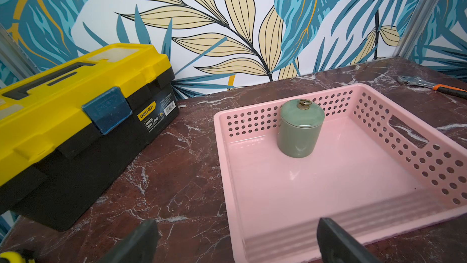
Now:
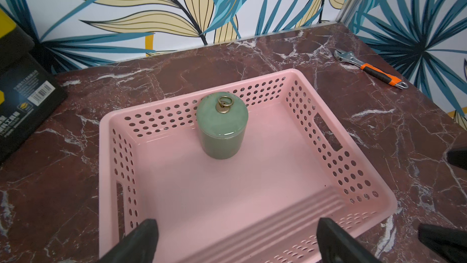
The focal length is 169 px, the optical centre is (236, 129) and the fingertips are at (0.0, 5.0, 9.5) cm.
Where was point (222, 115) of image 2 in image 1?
[303, 111]
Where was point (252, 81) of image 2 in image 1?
[322, 93]
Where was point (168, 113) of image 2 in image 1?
[255, 116]
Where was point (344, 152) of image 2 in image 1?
[432, 146]
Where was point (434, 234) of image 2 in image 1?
out of view
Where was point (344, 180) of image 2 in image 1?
[439, 178]
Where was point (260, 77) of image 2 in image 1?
[329, 90]
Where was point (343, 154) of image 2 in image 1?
[431, 148]
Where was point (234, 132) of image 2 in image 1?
[313, 124]
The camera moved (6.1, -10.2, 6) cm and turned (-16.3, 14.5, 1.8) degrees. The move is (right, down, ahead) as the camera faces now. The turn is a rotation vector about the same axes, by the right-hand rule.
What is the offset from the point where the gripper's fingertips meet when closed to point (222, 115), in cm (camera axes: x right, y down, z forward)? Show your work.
Same point in image 1: (303, 111)
Lens distortion: small
Corrected for the turn = (303, 111) rotated by (16.3, -14.5, -1.8) degrees = (259, 61)
Parallax in y = 61 - 115 = -54 px
Pixels from centre = 61 - 129 = -68 px
Depth = (focal length × move down - pixels from centre × move ahead) / parallax = (169 × (-10.2) - (-68) × 6) / (-54) = (-1723.8 - (-408)) / (-54) = -1315.8 / (-54) = 24.4 cm
Right of the camera = (x - centre x) × depth / focal length = (222 - 236) × 24.4 / 169 = -2.0 cm
Down from the camera = (y - centre y) × depth / focal length = (115 - 129) × 24.4 / 169 = -2.0 cm
Offset = (right, down, depth) - fingertips = (-2.0, -2.0, 24.4) - (0.0, 5.0, 9.5) = (-2.0, -7.0, 14.9) cm
Between the fingers? no
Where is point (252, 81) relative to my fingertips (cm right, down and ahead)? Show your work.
Same point in image 1: (322, 93)
Lens distortion: small
Corrected for the turn = (322, 93) rotated by (16.3, -14.5, -1.8) degrees = (277, 42)
Parallax in y = 42 - 81 = -39 px
Pixels from centre = 42 - 129 = -87 px
Depth = (focal length × move down - pixels from centre × move ahead) / parallax = (169 × (-10.2) - (-87) × 6) / (-39) = (-1723.8 - (-522)) / (-39) = -1201.8 / (-39) = 30.8 cm
Right of the camera ≈ 2.8 cm
Down from the camera ≈ -8.2 cm
Offset = (right, down, depth) - fingertips = (2.8, -8.2, 30.8) - (0.0, 5.0, 9.5) = (2.8, -13.2, 21.3) cm
Between the fingers? no
